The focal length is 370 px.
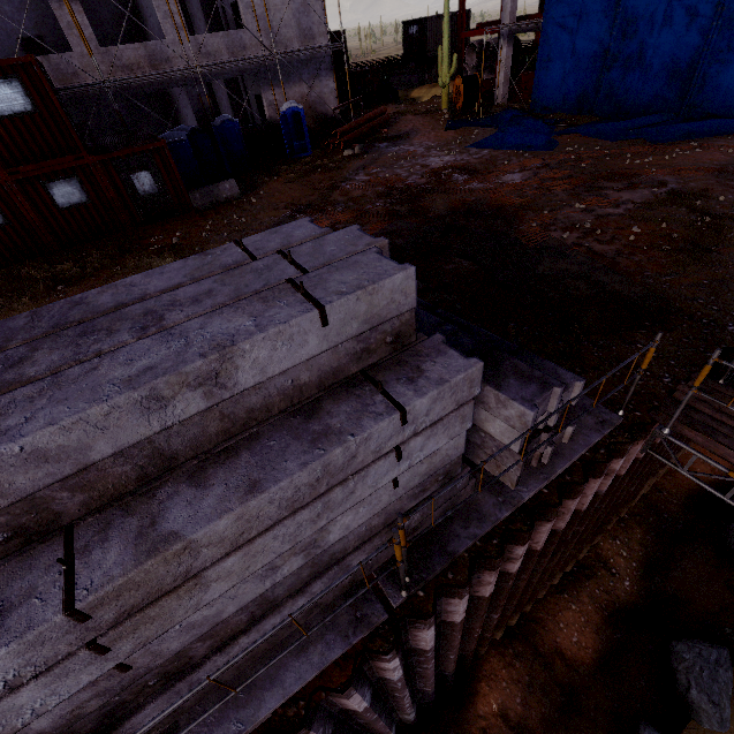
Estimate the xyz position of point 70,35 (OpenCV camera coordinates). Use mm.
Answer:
(-12689, -14225, 15869)

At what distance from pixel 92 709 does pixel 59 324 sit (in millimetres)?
2829

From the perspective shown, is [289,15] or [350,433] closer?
[350,433]

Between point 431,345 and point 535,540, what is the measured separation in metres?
3.50

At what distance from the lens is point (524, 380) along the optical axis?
394 cm

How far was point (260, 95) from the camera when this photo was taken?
71.8ft

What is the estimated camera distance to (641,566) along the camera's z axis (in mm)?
9163

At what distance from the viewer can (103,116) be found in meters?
23.4

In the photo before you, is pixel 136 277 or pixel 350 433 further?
pixel 136 277

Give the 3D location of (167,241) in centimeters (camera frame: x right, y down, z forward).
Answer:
(-696, -439, 1291)

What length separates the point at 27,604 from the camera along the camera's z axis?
6.93 ft

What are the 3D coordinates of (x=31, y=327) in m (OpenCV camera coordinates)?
(-2.71, -0.32, 2.99)

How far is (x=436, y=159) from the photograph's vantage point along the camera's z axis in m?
16.6

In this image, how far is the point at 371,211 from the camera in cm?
1284

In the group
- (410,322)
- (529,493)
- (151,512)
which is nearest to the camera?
(151,512)

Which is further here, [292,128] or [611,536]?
[292,128]

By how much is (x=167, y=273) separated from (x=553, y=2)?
2535 centimetres

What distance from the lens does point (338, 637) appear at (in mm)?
3661

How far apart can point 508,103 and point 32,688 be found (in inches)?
1224

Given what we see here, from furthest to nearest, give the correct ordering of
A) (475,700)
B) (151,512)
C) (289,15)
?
(289,15), (475,700), (151,512)

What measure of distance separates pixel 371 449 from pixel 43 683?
7.93ft

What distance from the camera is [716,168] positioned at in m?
11.7

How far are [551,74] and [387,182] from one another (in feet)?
42.3
